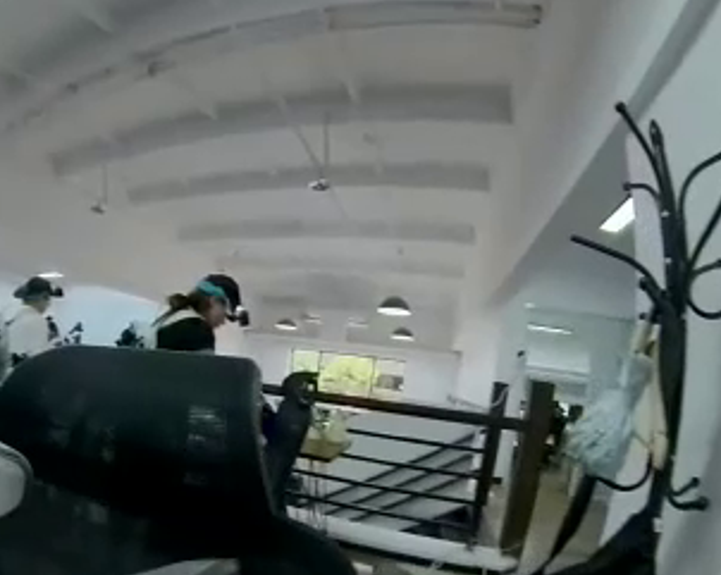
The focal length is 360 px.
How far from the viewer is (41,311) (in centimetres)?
182.9

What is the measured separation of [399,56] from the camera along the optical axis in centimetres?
264.3

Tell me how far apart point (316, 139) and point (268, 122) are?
1.705ft

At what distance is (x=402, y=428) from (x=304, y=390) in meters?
1.205

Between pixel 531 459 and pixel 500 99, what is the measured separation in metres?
2.784

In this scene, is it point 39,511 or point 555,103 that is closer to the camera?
point 39,511

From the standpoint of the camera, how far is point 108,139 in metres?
3.528

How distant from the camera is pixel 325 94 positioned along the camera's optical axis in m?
3.159

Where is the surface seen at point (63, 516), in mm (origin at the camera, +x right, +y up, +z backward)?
(-350, -252, -280)

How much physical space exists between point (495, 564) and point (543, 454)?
2.498ft

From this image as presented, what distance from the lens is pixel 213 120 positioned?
345.1cm

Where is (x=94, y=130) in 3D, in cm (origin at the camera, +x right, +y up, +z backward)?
(-279.8, 190.8, -338.6)

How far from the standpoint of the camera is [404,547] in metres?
1.906

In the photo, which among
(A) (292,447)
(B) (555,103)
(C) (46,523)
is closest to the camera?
(C) (46,523)

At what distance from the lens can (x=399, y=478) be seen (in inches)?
91.19

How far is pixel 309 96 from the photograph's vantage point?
3.213 m

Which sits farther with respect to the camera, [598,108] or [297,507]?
[297,507]
